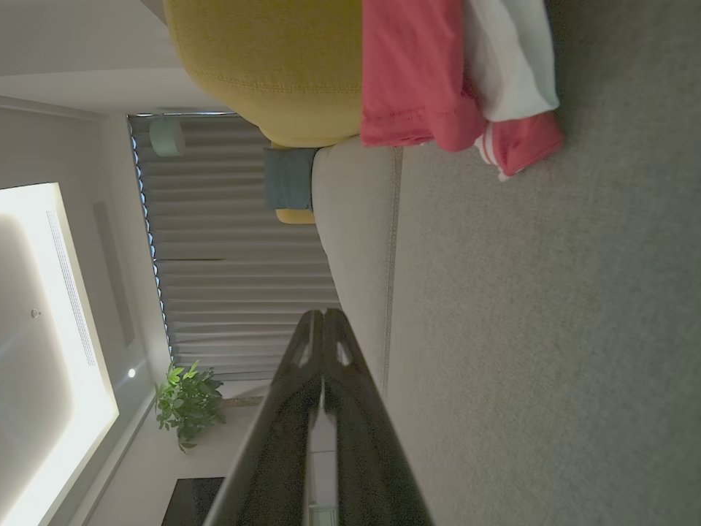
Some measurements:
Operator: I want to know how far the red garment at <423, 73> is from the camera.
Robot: That's 188 millimeters.
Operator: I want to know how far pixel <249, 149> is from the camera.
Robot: That's 3593 millimeters.
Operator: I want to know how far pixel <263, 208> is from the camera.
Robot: That's 3749 millimeters.
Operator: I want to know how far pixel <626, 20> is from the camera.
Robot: That's 132 millimeters.
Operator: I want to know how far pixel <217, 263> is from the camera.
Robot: That's 3808 millimeters.
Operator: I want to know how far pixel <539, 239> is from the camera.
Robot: That's 173 millimeters.
